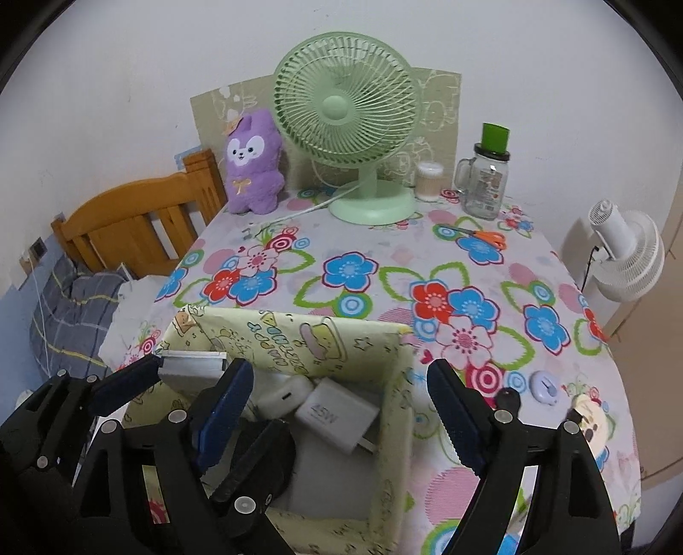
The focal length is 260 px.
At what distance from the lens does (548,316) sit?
27.7 cm

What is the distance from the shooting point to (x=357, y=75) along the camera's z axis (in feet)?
0.798

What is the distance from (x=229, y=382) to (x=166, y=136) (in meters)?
0.699

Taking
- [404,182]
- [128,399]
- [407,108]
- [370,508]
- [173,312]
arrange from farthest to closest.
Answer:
[404,182] > [173,312] > [407,108] > [370,508] > [128,399]

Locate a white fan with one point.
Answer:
(628,255)

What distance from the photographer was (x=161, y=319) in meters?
0.330

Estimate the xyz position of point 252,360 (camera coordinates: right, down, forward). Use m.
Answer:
(-0.082, 0.065, 0.235)

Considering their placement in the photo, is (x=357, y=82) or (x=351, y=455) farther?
(x=357, y=82)

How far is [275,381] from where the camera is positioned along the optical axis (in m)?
0.238

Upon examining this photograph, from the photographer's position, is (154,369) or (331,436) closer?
(154,369)

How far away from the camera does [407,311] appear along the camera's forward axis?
311 mm

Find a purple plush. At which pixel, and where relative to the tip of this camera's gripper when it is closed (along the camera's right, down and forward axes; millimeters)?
(252,167), offset (-171, -282, 324)

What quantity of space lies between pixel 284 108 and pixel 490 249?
39.3 cm

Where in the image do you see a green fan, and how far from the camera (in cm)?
(354, 127), 29.8 cm

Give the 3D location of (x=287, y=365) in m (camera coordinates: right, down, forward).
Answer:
(-0.046, 0.066, 0.228)

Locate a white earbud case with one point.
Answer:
(280,394)

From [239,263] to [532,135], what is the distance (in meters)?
0.698

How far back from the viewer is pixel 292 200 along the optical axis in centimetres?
54.4

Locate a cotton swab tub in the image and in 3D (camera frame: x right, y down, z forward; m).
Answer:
[429,182], at (0.181, -0.222, 0.474)

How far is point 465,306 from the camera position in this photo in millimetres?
306

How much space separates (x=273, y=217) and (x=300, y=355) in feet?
1.203

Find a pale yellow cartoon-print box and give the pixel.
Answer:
(298, 337)

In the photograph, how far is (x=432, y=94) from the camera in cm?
40.2
